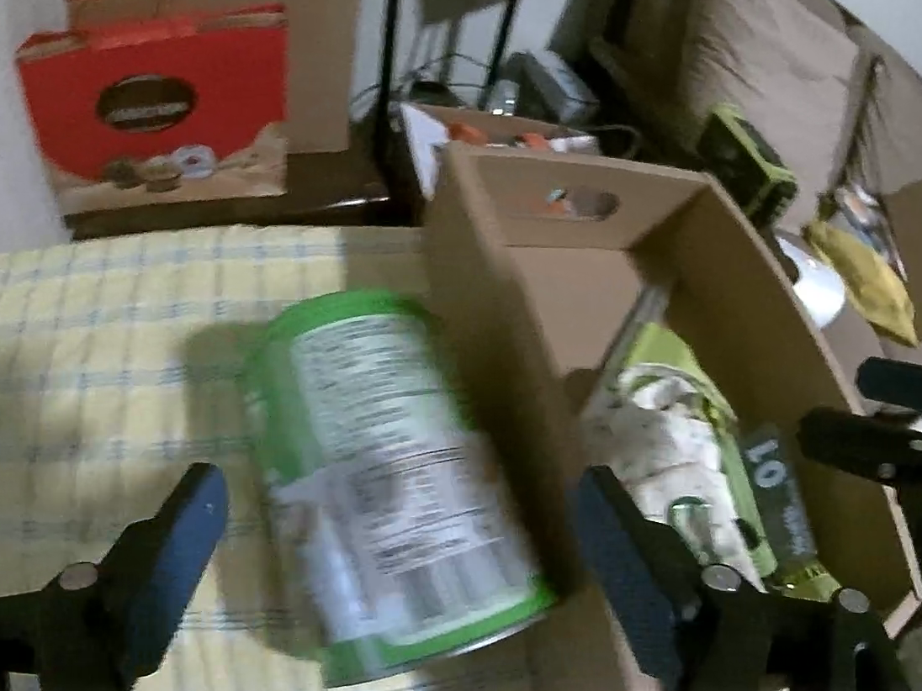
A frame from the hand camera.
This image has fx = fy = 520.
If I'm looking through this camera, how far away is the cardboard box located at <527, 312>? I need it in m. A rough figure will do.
0.23 m from the camera.
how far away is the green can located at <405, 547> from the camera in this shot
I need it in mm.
The depth is 159 mm.
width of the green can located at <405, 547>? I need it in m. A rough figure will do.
It's about 0.09 m across.
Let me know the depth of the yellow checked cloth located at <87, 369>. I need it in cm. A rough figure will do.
It's about 28 cm away.
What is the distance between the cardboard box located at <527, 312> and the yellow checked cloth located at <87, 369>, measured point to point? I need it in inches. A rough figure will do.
It's about 10 in.
